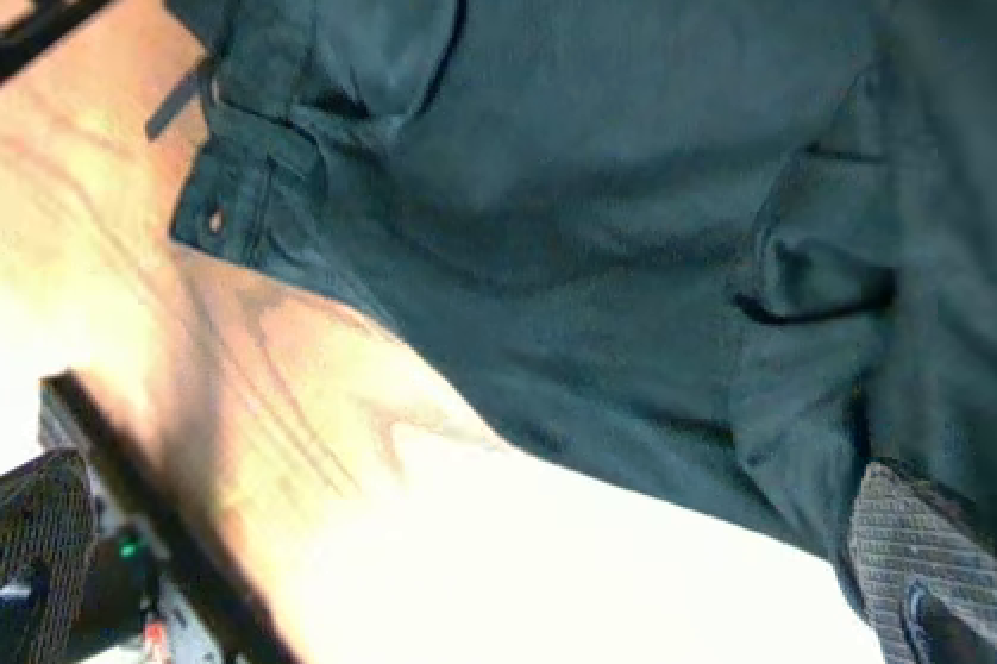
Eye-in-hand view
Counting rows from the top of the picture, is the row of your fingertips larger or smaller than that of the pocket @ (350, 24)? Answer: larger
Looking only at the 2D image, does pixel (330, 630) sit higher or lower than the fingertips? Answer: lower
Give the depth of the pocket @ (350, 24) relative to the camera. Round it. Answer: 31 centimeters
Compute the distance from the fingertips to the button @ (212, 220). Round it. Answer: 28 centimeters
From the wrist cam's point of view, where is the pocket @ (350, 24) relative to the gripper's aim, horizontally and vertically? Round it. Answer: 5 centimeters left, 2 centimeters up
